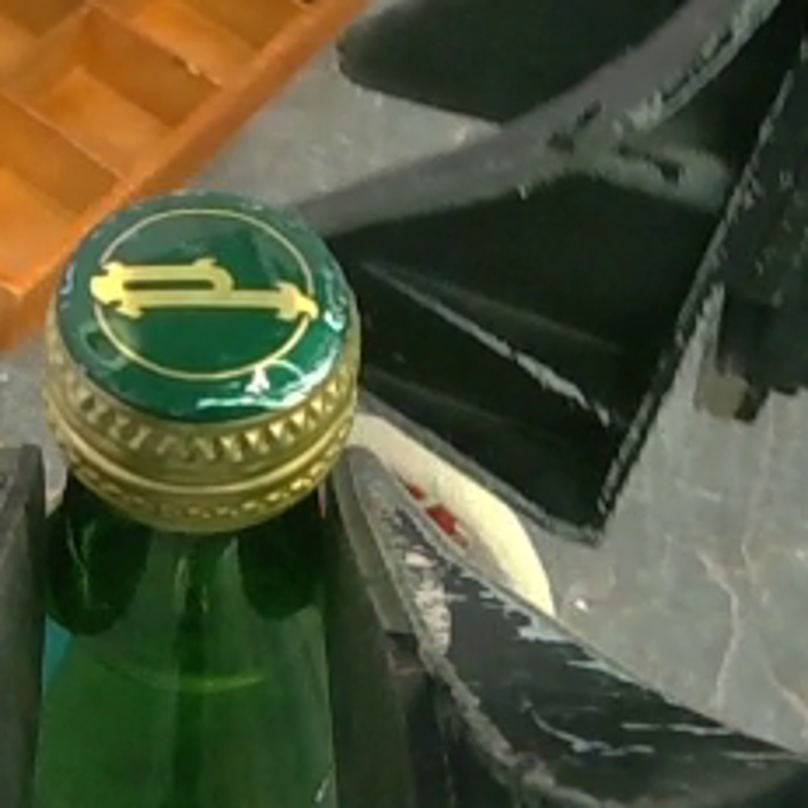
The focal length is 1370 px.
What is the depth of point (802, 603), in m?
0.619
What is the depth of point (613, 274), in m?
0.192
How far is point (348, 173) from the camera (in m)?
0.725
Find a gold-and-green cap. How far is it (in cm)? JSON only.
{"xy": [204, 313], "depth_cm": 10.8}
